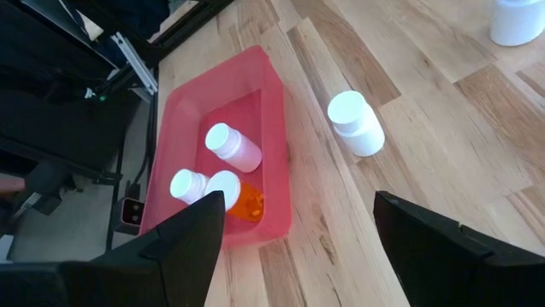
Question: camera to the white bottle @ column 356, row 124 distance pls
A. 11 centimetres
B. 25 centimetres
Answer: B

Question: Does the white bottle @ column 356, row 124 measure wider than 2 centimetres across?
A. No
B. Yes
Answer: B

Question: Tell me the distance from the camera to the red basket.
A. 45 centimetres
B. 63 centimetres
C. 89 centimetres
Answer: A

